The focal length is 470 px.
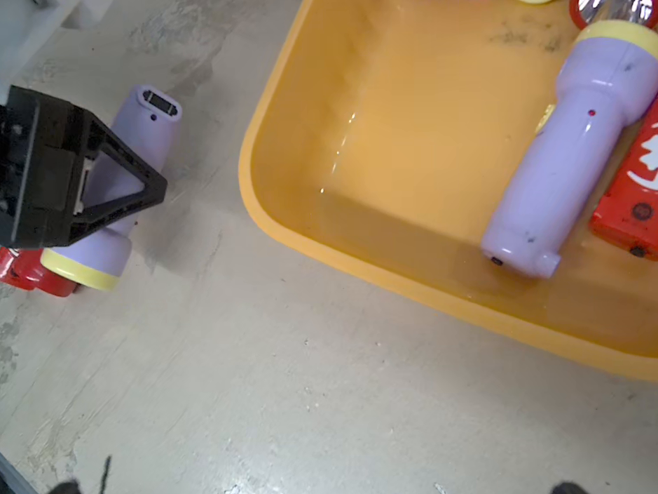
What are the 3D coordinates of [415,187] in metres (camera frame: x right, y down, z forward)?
(0.054, -0.035, 0.303)

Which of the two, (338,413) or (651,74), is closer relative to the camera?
(651,74)

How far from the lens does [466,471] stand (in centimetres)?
24.7

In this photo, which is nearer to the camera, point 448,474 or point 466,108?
point 448,474

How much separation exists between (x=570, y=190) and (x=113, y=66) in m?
0.417

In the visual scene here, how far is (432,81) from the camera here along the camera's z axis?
12.61 inches

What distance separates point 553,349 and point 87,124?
0.236 meters

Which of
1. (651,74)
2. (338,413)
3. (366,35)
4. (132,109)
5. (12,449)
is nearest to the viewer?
(651,74)

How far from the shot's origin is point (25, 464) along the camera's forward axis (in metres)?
0.353

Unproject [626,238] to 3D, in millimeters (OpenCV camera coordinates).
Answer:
(146, -4, 237)

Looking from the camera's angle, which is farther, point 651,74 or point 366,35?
point 366,35

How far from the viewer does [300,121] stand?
29.8cm

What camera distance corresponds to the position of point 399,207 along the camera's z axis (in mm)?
303

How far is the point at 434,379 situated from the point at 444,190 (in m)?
0.107

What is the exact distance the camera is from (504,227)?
248mm

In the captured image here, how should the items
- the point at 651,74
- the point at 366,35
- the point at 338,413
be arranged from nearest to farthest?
the point at 651,74 → the point at 338,413 → the point at 366,35

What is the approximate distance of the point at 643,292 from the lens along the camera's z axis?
9.51 inches

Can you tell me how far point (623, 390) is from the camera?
0.765 ft

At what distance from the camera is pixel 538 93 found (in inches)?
11.47

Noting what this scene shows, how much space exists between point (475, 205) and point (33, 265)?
321 millimetres

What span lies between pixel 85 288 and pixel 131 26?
9.76 inches

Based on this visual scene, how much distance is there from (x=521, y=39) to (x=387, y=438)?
0.800 feet

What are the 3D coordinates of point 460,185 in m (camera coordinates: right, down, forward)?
(0.080, -0.035, 0.292)
